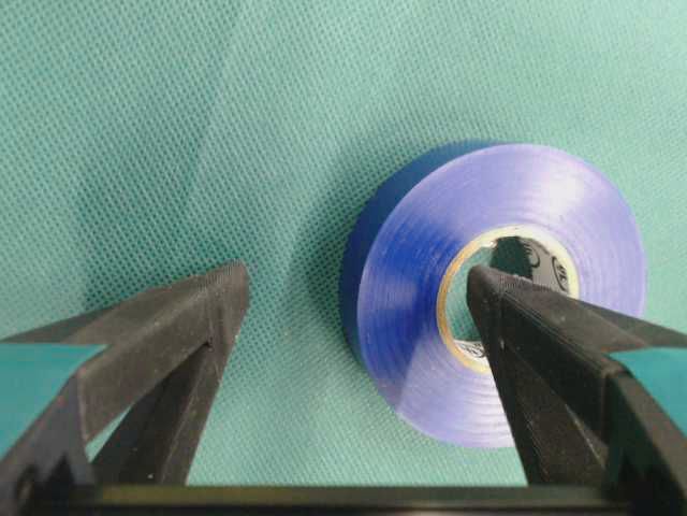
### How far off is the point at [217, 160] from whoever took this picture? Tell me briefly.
The camera sees the point at [217, 160] at a depth of 154 millimeters.

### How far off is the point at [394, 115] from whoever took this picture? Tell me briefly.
The camera sees the point at [394, 115] at a depth of 161 millimeters.

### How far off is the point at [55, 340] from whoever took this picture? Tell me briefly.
The camera sees the point at [55, 340] at a depth of 106 millimeters.

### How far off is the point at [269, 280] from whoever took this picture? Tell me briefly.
The camera sees the point at [269, 280] at a depth of 162 millimeters.

